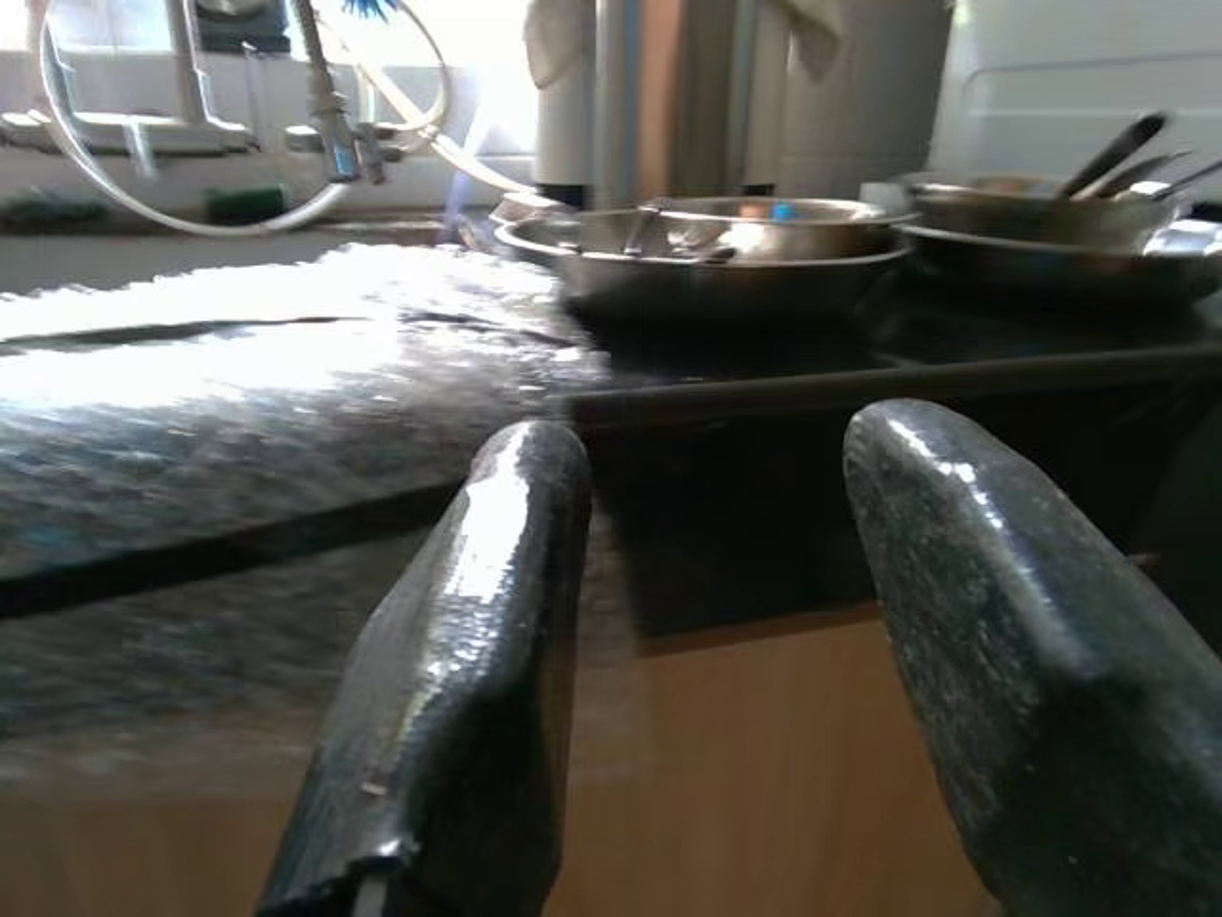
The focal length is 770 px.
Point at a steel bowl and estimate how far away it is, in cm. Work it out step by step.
Pixel: (608, 285)
Edge pixels: (530, 260), (883, 276)
Apparent size = √((883 − 530)² + (276 − 260)²) = 353 px
Actual size ≈ 14.0 cm
Depth = focal length × actual size ÷ apparent size = 770 × 14.0 ÷ 353 = 30.5 cm
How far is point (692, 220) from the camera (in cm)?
32.7
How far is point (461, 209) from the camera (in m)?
0.657
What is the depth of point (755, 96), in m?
0.520
